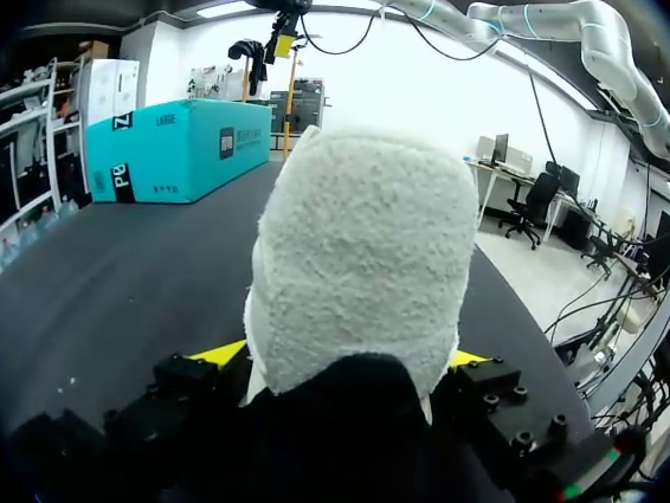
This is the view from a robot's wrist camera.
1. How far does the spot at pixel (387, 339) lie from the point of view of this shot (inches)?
approximately 2.4 inches
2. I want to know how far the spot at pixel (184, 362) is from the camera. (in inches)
approximately 2.6 inches
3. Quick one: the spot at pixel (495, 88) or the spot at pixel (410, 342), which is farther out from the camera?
the spot at pixel (495, 88)
